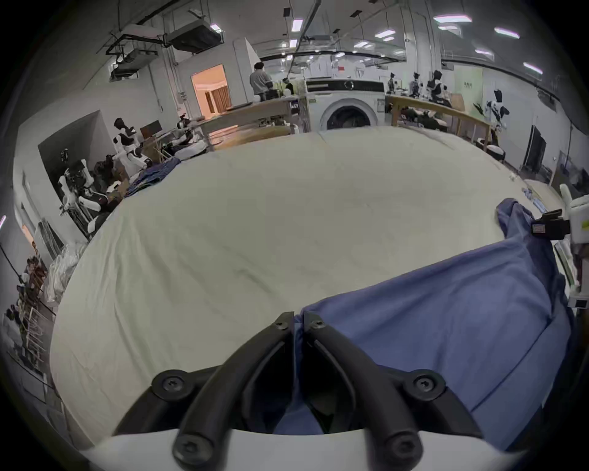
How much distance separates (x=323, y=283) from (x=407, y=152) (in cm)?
53.0

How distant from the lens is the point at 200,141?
2.909m

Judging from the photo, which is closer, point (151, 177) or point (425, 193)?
point (425, 193)

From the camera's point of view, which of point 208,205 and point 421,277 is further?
point 208,205

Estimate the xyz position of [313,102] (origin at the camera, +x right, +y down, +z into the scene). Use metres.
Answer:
(0.121, -0.898, 0.950)

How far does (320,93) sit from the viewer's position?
2.964 ft

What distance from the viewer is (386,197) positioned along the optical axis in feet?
0.974

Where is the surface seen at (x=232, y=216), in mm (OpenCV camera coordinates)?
(-115, -36, 311)

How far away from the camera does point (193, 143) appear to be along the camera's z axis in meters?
2.915

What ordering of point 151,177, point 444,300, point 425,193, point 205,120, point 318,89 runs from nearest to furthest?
point 444,300 < point 425,193 < point 151,177 < point 318,89 < point 205,120

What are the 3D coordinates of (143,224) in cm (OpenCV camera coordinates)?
(-41.2, -3.2, 35.7)

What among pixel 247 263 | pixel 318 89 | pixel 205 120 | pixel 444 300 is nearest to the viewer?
pixel 444 300

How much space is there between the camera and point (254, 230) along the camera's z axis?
0.277m

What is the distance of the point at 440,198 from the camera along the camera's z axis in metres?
0.276

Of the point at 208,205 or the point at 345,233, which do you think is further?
the point at 208,205

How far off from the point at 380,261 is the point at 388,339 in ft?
0.330

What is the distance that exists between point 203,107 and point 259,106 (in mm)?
5652

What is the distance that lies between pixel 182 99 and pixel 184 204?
6.328 m

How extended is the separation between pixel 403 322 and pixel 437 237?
0.160m

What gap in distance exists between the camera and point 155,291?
207mm

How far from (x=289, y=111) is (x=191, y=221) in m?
1.240

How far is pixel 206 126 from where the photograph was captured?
1.061 metres

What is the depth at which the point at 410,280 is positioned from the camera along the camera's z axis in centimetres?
16.3
